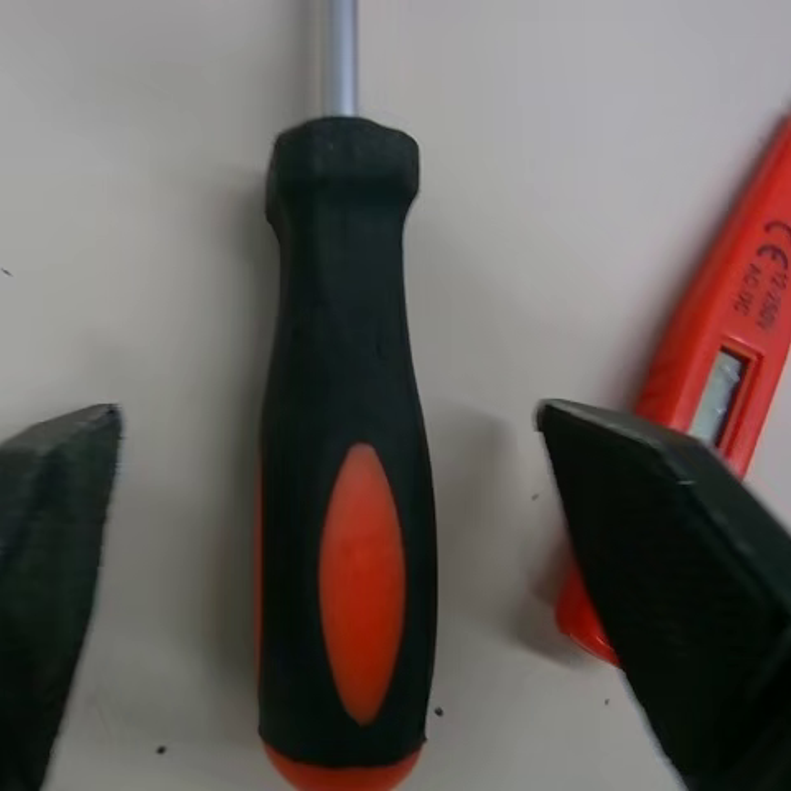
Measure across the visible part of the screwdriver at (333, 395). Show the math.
True size: about 2.2 cm
Opposite edges: (266, 395), (417, 395)
Size in the image = 417 - 266 = 151 px
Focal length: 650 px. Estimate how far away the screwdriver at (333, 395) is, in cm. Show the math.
Distance = focal length * true size / size in the image = 650 * 2.2 / 151 = 9.5 cm
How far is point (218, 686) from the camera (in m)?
0.10
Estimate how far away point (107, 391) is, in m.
0.10
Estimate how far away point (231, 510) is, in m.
0.10
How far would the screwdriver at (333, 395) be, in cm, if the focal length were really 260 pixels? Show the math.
Distance = focal length * true size / size in the image = 260 * 2.2 / 151 = 3.8 cm
